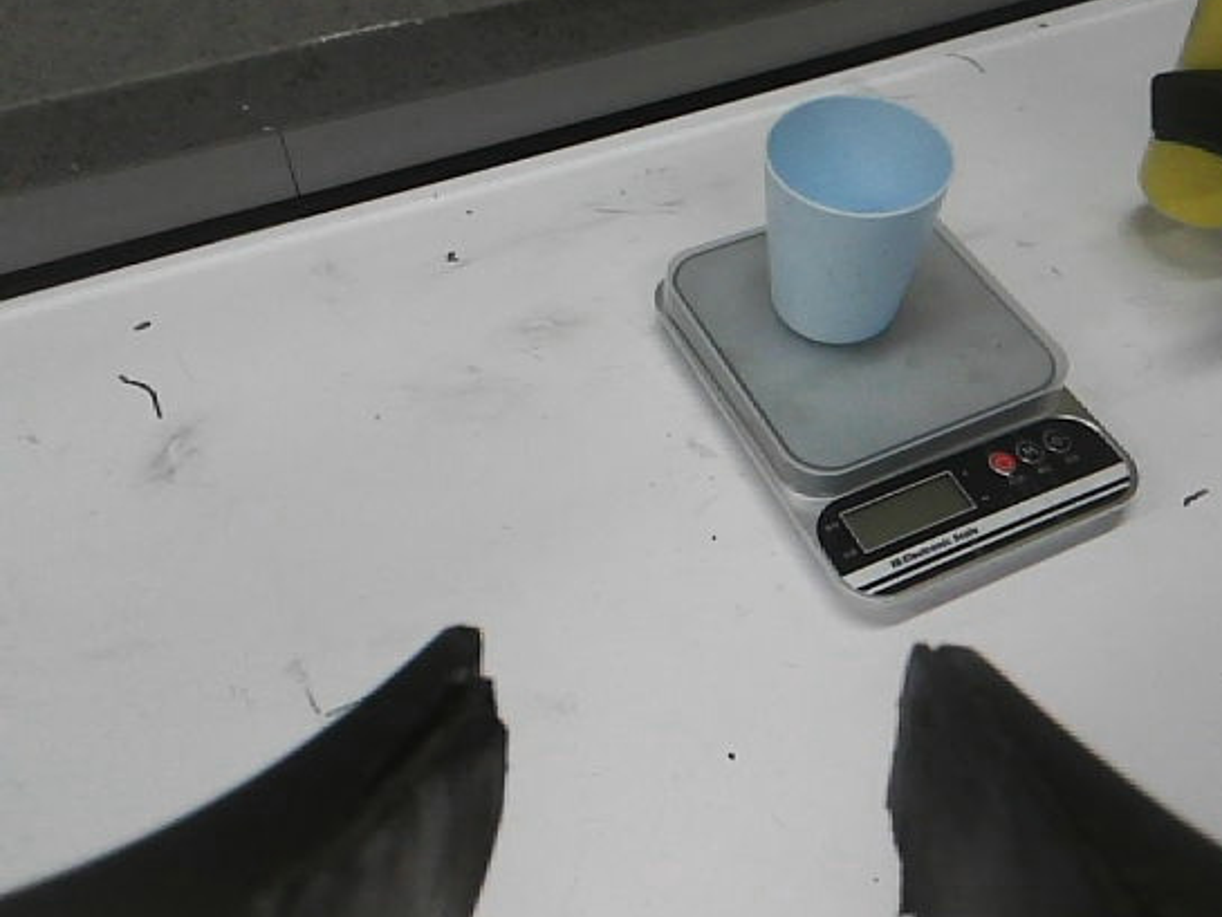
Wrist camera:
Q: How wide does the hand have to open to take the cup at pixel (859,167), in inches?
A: Maybe 2.6 inches.
